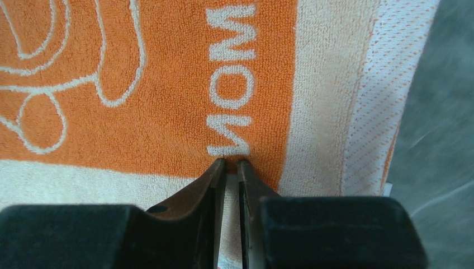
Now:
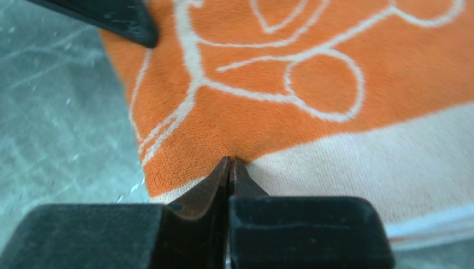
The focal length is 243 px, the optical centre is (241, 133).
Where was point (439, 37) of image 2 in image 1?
[139, 98]
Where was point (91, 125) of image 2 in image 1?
out of view
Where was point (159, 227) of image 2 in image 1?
on the gripper
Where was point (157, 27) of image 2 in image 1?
out of view
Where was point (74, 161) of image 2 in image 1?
out of view
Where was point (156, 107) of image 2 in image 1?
out of view
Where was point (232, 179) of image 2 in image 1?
on the gripper
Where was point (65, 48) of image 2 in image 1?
out of view
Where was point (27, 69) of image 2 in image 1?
out of view
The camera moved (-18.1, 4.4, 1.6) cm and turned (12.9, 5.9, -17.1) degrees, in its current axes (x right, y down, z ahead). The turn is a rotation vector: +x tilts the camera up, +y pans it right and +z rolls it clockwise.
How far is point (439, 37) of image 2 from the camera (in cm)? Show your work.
In image 1: (139, 98)
Lens distortion: small
Corrected for the turn = (139, 98) rotated by (-12.9, -5.9, 17.1) degrees = (118, 119)
Shift in x = 118 - 439 = -321 px
Pixels from centre = 118 - 241 = -123 px
Depth = (focal length * move right - pixels from centre * move ahead) / shift = (243 * (-18.1) - (-123) * 1.6) / (-321) = (-4398.3 - (-196.8)) / (-321) = -4201.5 / (-321) = 13.1 cm
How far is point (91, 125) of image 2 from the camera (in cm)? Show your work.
In image 1: out of view, so can't triangulate
Depth: about 18.5 cm
